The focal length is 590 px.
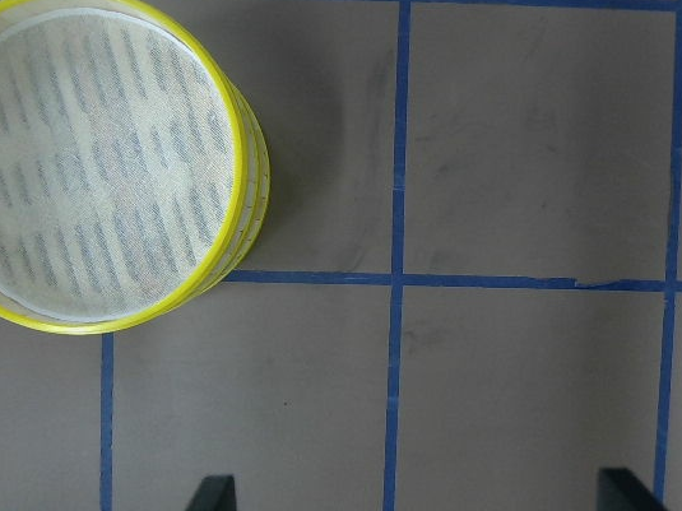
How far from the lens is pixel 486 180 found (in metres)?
0.493

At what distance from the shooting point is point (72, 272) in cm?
41.4

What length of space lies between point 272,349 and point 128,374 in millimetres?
123

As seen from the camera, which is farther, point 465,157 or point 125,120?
point 465,157

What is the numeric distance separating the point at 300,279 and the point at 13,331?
0.245 m

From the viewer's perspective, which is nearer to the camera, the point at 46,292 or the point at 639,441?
the point at 46,292

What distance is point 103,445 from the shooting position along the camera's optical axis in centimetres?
51.1

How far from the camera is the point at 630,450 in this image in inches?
19.65

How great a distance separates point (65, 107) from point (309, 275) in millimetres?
218

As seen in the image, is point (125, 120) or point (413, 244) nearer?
point (125, 120)

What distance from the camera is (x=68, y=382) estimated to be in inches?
20.05

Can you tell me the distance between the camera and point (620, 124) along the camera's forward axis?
488 millimetres

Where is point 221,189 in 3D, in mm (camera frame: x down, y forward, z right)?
(-45, 408, -82)

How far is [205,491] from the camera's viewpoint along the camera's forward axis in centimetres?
13.5

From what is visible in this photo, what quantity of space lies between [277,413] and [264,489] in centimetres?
6.8

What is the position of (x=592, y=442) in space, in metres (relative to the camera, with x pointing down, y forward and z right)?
(0.163, 0.500, 0.218)

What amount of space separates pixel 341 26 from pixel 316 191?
13.8 cm

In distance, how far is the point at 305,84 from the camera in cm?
49.4

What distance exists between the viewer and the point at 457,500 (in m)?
0.504

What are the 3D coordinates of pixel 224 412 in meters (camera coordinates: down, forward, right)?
(0.134, 0.507, -0.099)

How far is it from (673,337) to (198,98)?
1.418ft
